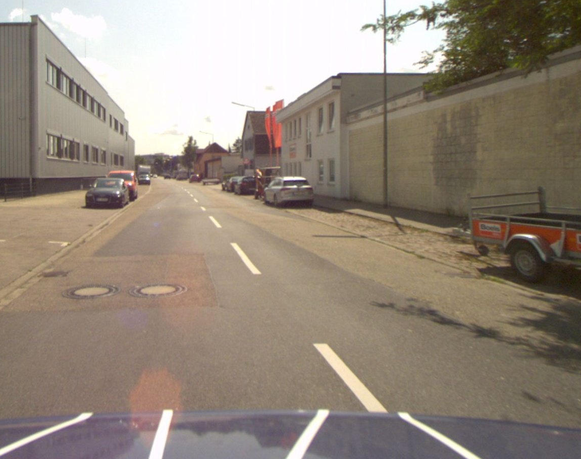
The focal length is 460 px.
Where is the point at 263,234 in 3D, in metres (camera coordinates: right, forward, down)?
(-0.85, 12.56, 0.12)

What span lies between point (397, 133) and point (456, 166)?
411 centimetres

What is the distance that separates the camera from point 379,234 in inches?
545

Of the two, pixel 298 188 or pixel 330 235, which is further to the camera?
pixel 298 188

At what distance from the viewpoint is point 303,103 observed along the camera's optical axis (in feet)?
96.5

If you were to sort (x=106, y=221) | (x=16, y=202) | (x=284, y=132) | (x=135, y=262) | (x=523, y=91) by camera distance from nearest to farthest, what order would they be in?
(x=135, y=262), (x=523, y=91), (x=106, y=221), (x=16, y=202), (x=284, y=132)

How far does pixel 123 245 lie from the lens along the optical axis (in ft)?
34.1

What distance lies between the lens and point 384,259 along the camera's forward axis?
10.2 meters

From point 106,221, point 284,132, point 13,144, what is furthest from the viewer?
point 284,132

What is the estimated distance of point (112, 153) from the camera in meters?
53.1

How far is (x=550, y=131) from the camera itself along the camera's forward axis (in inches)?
476

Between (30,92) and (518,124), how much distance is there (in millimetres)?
23916

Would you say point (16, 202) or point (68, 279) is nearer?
point (68, 279)

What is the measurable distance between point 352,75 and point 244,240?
15.4 meters

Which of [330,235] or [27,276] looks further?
[330,235]

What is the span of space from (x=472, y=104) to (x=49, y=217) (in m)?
14.1

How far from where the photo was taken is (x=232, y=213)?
1797cm

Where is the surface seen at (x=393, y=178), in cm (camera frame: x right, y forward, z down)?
(373, 1970, -209)

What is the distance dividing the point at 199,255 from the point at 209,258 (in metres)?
0.35

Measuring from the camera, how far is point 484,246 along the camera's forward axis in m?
8.86

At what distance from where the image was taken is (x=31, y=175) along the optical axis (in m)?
24.4

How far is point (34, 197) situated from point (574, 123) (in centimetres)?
2396

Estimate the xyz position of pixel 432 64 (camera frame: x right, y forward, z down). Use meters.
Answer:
(4.09, 15.24, -5.10)
